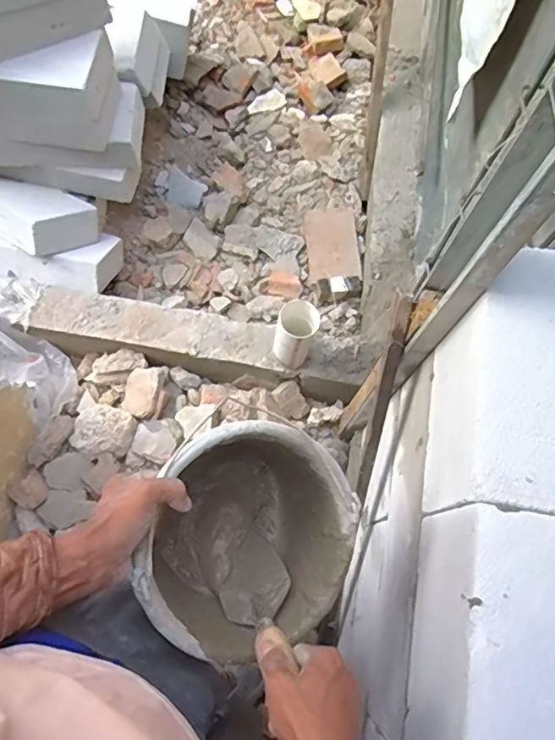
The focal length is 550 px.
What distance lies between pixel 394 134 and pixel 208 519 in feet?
5.060

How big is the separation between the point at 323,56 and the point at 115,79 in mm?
980

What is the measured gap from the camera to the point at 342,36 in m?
2.153

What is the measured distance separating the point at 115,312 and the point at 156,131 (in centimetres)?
81.5

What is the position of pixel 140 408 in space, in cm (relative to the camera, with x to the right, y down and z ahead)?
(-37.1, 10.4, 149.0)

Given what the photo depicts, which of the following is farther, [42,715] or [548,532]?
[548,532]

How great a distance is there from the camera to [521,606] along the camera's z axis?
50.0 centimetres

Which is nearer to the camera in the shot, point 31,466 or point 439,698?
point 439,698

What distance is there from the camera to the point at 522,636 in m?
0.495

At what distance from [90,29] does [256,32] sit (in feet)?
3.445

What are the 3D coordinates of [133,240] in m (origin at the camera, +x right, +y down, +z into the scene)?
(-0.472, -0.425, 1.805)

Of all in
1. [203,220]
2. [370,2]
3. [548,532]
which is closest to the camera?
[548,532]

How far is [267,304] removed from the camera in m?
1.746

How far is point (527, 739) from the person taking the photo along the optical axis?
0.471 meters

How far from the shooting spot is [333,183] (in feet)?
6.281

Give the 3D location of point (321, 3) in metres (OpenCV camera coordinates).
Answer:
(0.173, -1.453, 2.192)

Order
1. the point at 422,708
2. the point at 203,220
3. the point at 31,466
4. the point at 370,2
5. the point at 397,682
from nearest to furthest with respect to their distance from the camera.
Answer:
the point at 422,708 → the point at 397,682 → the point at 31,466 → the point at 203,220 → the point at 370,2

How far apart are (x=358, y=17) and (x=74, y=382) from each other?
178.7 centimetres

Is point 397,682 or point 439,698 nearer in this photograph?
point 439,698

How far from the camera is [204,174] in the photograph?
75.47 inches

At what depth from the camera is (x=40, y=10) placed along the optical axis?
120.4 cm

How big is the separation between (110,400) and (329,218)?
0.907m

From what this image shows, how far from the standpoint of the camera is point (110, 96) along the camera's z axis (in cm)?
138.4
